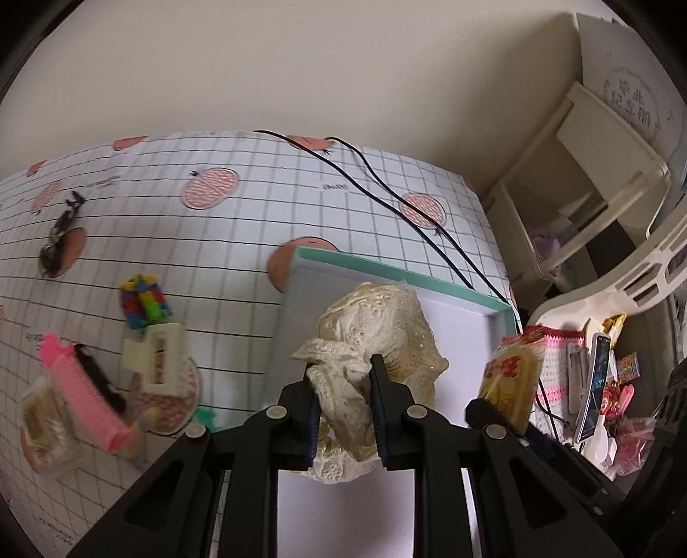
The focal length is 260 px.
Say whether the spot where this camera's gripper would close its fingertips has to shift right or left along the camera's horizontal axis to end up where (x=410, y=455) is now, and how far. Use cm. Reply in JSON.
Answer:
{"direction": "right", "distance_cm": 2.0}

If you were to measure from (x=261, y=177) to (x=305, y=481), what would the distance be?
0.304 m

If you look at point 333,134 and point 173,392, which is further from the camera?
point 333,134

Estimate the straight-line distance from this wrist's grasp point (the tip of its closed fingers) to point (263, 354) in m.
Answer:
0.091

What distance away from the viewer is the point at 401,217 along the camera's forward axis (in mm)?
298

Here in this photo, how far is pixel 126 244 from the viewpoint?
19.9 cm

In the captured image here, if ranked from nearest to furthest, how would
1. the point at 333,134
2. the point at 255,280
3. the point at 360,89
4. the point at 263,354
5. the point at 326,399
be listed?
the point at 326,399 < the point at 263,354 < the point at 255,280 < the point at 360,89 < the point at 333,134

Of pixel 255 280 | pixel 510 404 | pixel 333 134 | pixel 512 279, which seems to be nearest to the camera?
pixel 510 404

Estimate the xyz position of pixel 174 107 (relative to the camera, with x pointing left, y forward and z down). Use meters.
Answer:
(0.257, 0.267, -0.289)

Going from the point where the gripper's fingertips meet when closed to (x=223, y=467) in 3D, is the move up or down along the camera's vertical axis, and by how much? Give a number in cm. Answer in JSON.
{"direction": "down", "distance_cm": 1.9}

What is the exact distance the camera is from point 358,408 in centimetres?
9.4

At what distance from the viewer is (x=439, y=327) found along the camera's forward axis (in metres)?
0.243

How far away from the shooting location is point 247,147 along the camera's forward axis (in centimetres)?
29.2

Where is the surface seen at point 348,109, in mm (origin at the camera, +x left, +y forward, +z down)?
(-9, 321, -275)

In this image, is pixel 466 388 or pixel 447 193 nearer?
pixel 466 388

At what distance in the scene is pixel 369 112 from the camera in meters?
0.326

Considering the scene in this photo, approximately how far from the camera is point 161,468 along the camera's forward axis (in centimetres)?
4.8

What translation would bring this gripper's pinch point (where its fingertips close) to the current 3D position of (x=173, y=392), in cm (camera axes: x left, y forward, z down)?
(11.0, 0.8, 2.9)

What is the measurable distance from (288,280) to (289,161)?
18.3cm

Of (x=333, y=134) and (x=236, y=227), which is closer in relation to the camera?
(x=236, y=227)

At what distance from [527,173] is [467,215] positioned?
8.35 inches

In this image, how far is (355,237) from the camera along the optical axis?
268 millimetres

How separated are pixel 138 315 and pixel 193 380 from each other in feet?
0.215

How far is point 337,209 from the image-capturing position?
27.9cm

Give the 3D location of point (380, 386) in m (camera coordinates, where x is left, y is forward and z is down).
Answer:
(-0.014, 0.093, 0.034)

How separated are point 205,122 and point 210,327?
1.086 feet

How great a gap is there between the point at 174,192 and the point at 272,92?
0.201m
